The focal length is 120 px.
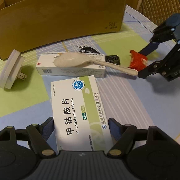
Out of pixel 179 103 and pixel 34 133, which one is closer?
pixel 34 133

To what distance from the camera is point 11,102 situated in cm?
17.4

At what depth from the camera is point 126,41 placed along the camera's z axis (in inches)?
10.61

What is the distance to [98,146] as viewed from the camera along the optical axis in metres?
0.133

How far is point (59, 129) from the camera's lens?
0.471ft

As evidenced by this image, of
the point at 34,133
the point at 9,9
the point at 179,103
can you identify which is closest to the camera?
the point at 34,133

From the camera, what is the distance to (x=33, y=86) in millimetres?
192

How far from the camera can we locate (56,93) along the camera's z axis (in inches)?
6.73

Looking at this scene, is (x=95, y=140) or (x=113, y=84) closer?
(x=95, y=140)

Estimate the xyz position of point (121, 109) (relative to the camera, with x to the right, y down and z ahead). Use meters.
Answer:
(0.051, 0.031, 0.180)

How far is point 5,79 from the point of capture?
15.0cm

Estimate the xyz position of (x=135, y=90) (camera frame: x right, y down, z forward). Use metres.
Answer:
(0.081, 0.001, 0.197)

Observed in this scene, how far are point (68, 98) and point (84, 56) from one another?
0.237 feet

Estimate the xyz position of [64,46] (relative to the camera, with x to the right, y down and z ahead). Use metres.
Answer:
(-0.056, -0.098, 0.246)

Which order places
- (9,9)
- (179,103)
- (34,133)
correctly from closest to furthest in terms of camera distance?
(34,133) → (9,9) → (179,103)

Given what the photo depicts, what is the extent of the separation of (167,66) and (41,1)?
238mm

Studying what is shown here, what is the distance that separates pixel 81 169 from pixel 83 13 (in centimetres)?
26.1

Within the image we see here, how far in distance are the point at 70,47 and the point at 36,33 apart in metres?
0.084

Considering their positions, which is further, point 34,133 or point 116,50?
point 116,50

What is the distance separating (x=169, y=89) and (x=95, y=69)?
6.46 inches

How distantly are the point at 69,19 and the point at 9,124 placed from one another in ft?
0.777

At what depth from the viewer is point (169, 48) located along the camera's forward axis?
0.892 ft

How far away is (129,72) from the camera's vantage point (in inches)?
7.40
